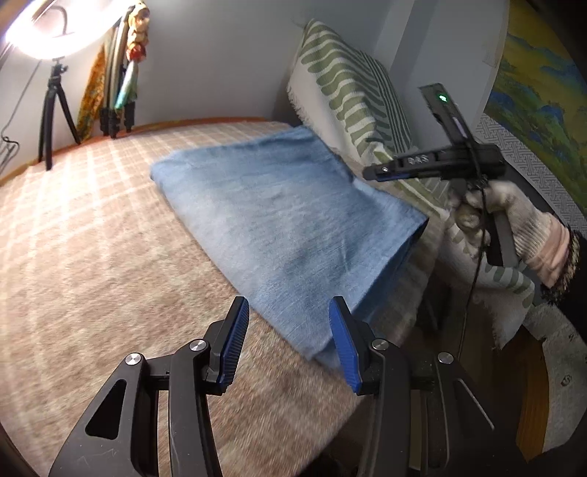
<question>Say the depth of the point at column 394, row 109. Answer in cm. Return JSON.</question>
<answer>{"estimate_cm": 69.6}</answer>
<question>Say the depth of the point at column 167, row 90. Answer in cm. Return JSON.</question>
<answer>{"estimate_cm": 38.0}</answer>
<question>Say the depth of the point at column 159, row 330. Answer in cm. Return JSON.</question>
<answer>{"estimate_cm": 13.7}</answer>
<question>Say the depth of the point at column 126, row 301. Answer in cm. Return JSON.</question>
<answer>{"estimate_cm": 14.1}</answer>
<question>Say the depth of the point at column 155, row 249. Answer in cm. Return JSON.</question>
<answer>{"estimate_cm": 18.7}</answer>
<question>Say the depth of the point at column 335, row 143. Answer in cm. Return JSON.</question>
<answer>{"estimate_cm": 56.2}</answer>
